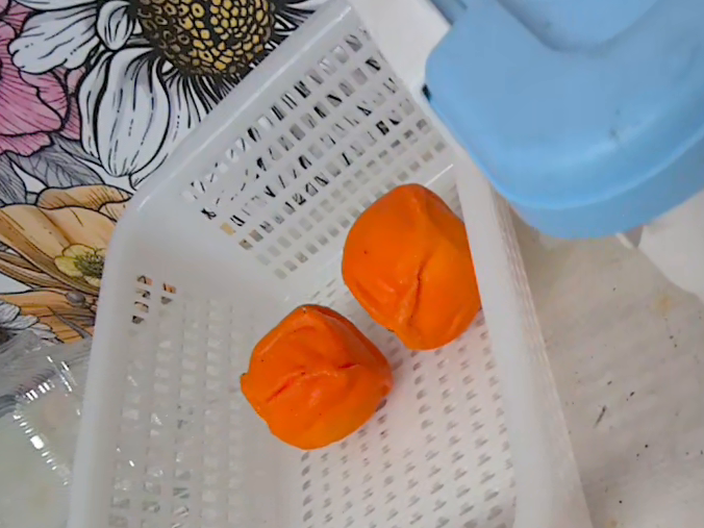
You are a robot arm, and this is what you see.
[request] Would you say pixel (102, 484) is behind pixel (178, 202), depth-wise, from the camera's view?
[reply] no
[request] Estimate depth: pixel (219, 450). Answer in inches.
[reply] 17.5
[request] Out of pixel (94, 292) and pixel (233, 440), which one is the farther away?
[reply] pixel (94, 292)
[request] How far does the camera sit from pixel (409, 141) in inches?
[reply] 18.7
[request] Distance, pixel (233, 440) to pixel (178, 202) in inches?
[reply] 5.8
